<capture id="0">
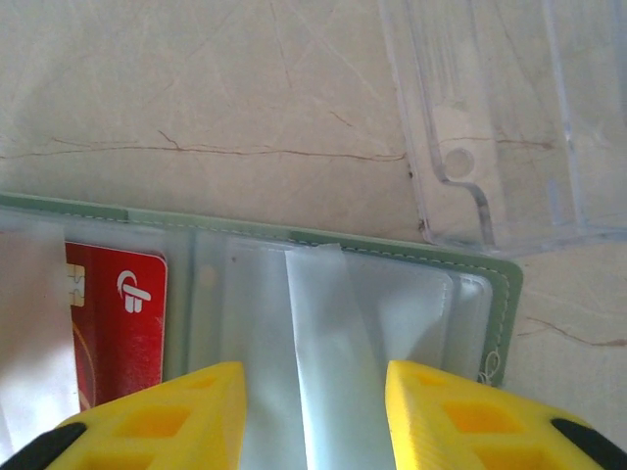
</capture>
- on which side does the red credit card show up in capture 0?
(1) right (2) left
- (2)
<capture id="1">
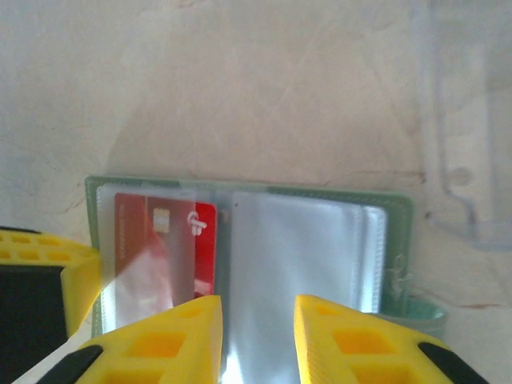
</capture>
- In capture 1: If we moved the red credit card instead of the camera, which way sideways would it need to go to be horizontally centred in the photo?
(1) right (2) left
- (1)
